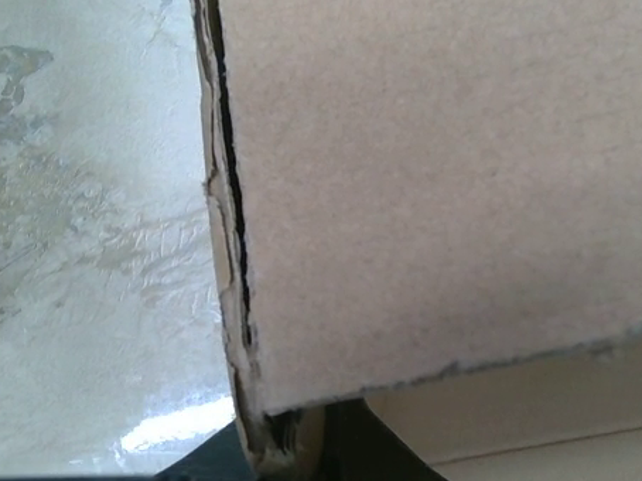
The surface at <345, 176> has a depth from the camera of 2.5 inches.
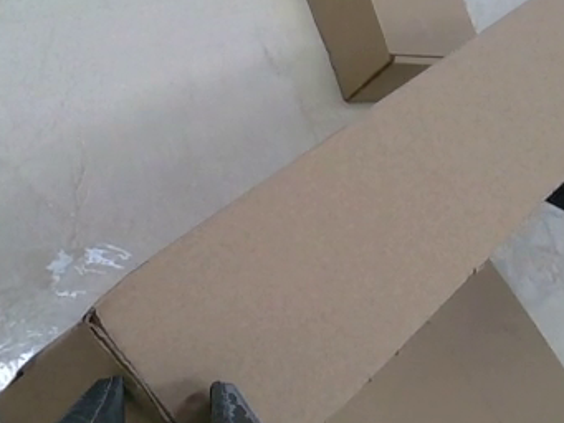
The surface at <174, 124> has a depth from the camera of 15.3 inches.
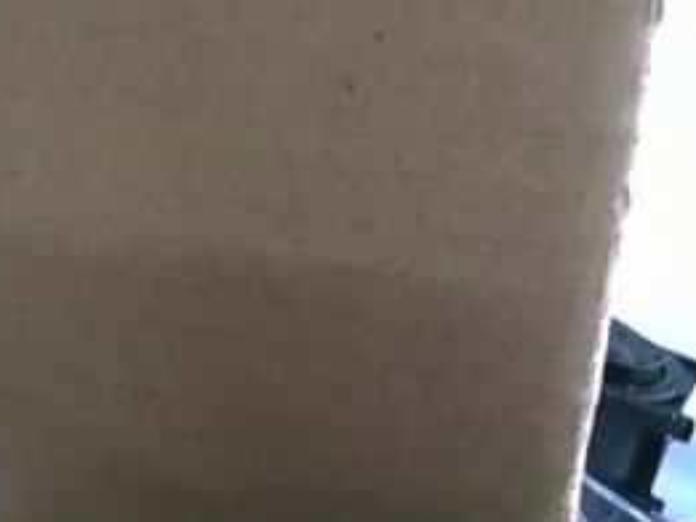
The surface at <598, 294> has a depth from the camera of 2.8 inches.
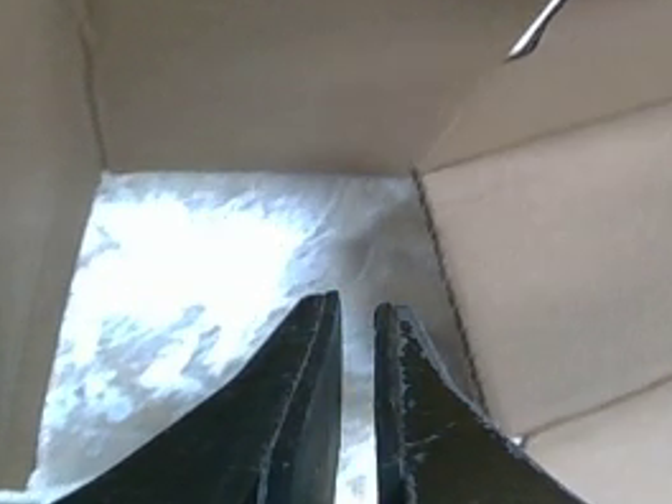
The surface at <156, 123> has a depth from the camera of 6.9 inches.
